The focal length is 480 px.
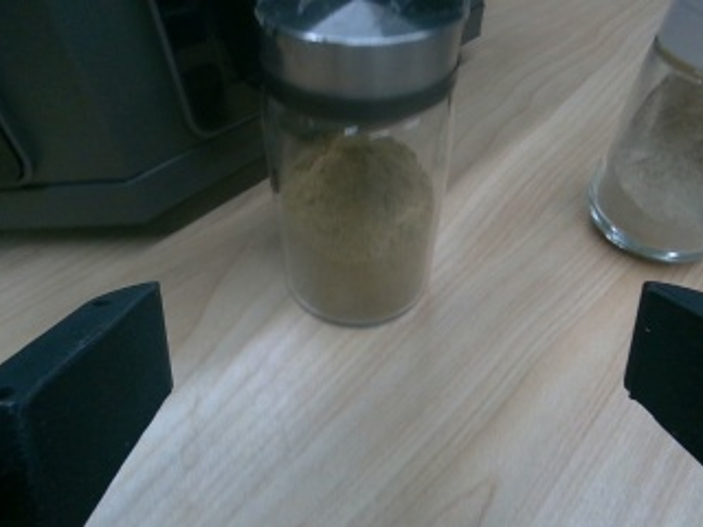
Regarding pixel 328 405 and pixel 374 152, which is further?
pixel 328 405

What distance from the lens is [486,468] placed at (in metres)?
0.14

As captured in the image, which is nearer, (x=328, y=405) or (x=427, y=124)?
(x=427, y=124)

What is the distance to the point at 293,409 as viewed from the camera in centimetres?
15.8

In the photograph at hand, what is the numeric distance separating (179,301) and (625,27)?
40.9 centimetres

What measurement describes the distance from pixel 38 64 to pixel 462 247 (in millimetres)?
165

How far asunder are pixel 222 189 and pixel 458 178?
0.12 m

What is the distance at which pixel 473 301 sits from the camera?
7.43 inches

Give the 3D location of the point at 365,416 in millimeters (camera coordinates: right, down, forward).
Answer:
(5, 50, 156)

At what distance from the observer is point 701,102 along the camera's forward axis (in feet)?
0.50

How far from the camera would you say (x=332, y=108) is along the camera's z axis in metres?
0.12

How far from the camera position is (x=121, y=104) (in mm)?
155

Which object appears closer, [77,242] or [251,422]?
[251,422]

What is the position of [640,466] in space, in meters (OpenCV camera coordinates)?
(0.089, 0.063, 0.145)

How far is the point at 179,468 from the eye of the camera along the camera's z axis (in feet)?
0.47

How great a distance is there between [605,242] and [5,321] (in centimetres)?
24.9

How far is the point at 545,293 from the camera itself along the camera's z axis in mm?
192

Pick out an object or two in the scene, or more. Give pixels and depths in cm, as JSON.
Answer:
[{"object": "steel-capped jar", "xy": [356, 165], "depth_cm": 13.2}, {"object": "dark tray", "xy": [56, 121], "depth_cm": 15.4}]
